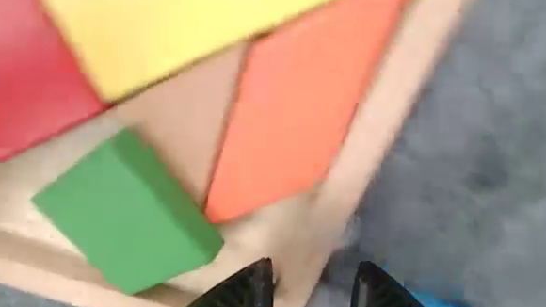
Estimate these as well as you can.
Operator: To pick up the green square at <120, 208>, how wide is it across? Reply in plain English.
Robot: The green square at <120, 208> has a width of 3.2 cm.
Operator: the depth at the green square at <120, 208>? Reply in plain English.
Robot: The camera sees the green square at <120, 208> at a depth of 10.7 cm.
